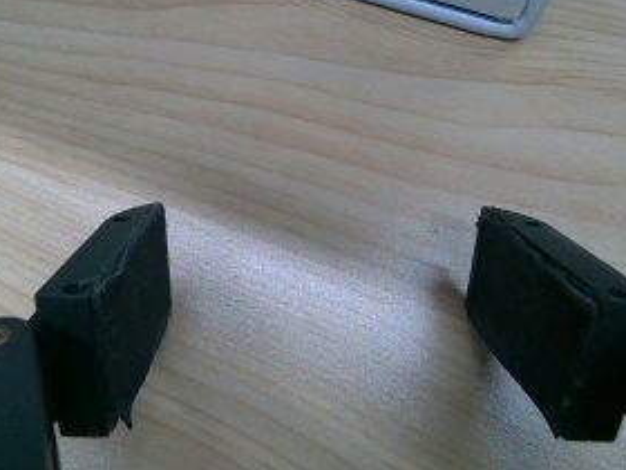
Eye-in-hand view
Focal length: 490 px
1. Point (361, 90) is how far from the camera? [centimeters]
13.5 centimeters.
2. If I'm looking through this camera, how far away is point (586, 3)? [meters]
0.158 meters.
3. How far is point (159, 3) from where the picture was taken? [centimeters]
14.7 centimeters.
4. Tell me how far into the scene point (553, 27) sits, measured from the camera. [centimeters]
15.1 centimeters.
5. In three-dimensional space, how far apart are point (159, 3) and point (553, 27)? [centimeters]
12.2 centimeters.
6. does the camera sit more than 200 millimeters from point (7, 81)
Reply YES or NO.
NO.
